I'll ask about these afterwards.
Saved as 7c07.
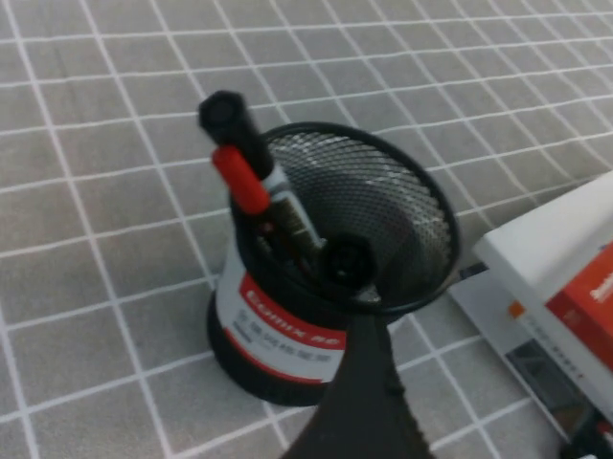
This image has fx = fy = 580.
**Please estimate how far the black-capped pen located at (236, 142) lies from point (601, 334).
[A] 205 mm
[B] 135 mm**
A

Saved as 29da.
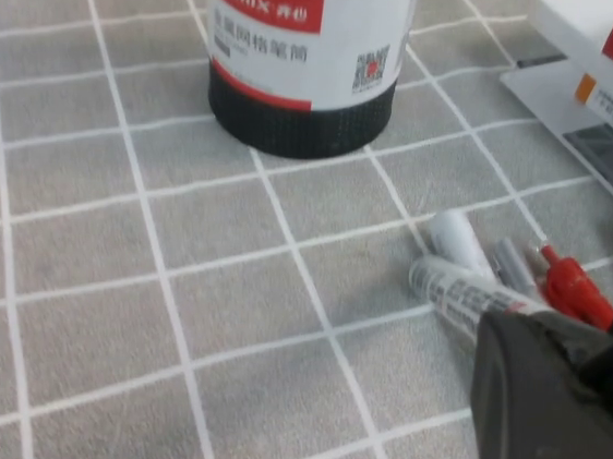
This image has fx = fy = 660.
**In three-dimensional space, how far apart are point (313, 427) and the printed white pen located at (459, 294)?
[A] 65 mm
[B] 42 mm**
A

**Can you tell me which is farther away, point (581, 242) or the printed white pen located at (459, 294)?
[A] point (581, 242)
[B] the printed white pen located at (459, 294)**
A

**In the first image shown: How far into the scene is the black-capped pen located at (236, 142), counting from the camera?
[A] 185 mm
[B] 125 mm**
A

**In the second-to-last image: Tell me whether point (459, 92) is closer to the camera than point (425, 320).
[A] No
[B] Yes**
A

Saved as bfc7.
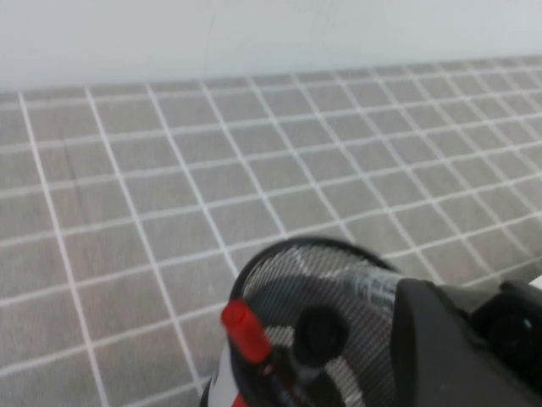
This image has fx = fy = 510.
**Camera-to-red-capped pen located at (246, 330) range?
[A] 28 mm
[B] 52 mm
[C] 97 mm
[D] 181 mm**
D

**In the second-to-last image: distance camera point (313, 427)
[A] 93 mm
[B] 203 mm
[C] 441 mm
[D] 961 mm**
B

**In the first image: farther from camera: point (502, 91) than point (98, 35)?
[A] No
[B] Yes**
B

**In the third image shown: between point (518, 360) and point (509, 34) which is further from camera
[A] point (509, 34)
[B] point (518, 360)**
A

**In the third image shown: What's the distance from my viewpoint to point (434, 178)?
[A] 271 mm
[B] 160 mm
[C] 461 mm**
C

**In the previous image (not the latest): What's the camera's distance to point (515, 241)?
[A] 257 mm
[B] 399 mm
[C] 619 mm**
A

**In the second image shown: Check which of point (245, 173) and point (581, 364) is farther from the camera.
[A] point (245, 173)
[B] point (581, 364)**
A

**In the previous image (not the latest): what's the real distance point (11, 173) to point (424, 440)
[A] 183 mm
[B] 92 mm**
A

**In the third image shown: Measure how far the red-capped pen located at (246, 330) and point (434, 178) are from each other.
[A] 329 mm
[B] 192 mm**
A

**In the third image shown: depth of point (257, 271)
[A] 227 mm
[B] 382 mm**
A

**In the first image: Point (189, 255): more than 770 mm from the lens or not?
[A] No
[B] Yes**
A

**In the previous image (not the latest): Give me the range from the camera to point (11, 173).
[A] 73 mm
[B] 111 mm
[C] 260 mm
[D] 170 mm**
C

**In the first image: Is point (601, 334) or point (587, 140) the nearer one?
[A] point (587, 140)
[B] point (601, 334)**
B

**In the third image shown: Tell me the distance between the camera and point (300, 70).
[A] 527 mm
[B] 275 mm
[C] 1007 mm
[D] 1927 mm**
A

